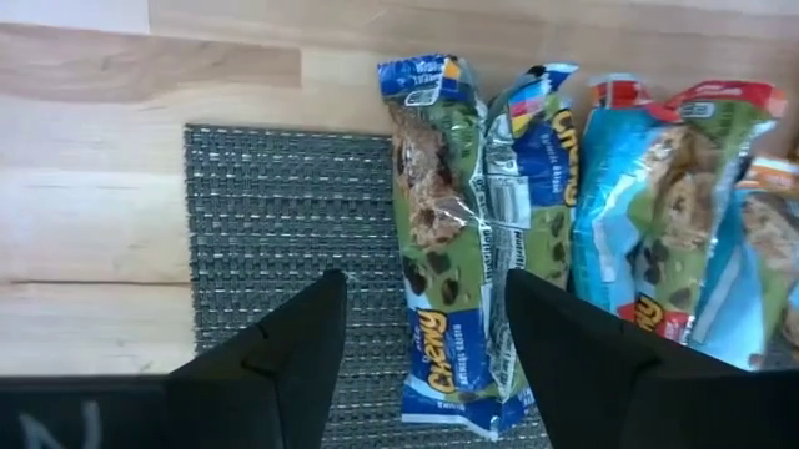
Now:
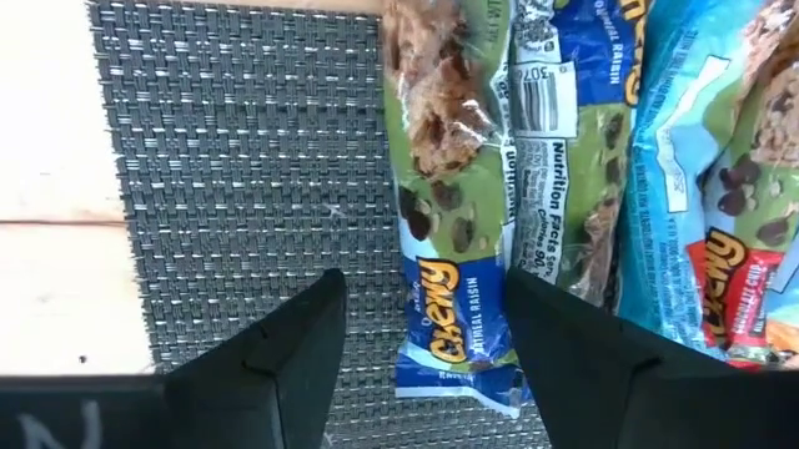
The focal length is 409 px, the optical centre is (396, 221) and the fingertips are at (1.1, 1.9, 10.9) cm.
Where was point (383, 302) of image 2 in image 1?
[386, 349]
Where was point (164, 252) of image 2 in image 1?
[217, 307]
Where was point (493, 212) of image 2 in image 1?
[474, 275]
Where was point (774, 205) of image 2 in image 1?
[679, 278]
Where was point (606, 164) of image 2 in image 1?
[553, 247]
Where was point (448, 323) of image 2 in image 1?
[441, 360]
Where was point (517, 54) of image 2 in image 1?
[488, 167]
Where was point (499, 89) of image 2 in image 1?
[476, 184]
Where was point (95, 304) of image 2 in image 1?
[159, 348]
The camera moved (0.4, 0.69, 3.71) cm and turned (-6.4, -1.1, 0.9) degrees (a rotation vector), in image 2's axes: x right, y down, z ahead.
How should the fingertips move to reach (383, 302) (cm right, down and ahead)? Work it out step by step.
Match in image 1: (386, 349)
Lens distortion: small
With the camera's turn undone = (386, 349) rotated by (6.4, 1.1, -0.9) degrees = (396, 300)
Parallax in x = 396 − 383 = 13 px
Pixels from centre = 396 − 396 = 0 px
Depth = (focal length × move right − pixels from centre × move ahead) / parallax = (409 × 0.4 − 0 × 3.71) / 13 = (163.6 − 0) / 13 = 163.6 / 13 = 12.6 cm
Right of the camera = (x − centre x) × depth / focal length = (383 − 396) × 12.6 / 409 = -0.4 cm
Down from the camera = (y − centre y) × depth / focal length = (302 − 221) × 12.6 / 409 = 2.5 cm
Offset = (right, down, depth) − fingertips = (-0.4, 2.5, 12.6) − (1.1, 1.9, 10.9) = (-1.5, 0.6, 1.7) cm
Between the fingers? maybe
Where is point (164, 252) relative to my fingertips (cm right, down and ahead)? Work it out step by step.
Match in image 1: (217, 307)
Lens distortion: small
With the camera's turn undone = (217, 307) rotated by (6.4, 1.1, -0.9) degrees = (230, 262)
Parallax in x = 230 − 164 = 66 px
Pixels from centre = 230 − 396 = -166 px
Depth = (focal length × move right − pixels from centre × move ahead) / parallax = (409 × 0.4 − (-166) × 3.71) / 66 = (163.6 − (-615.86)) / 66 = 779.46 / 66 = 11.8 cm
Right of the camera = (x − centre x) × depth / focal length = (164 − 396) × 11.8 / 409 = -6.7 cm
Down from the camera = (y − centre y) × depth / focal length = (252 − 221) × 11.8 / 409 = 0.9 cm
Offset = (right, down, depth) − fingertips = (-6.7, 0.9, 11.8) − (1.1, 1.9, 10.9) = (-7.8, -1.0, 0.9) cm
Between the fingers? no
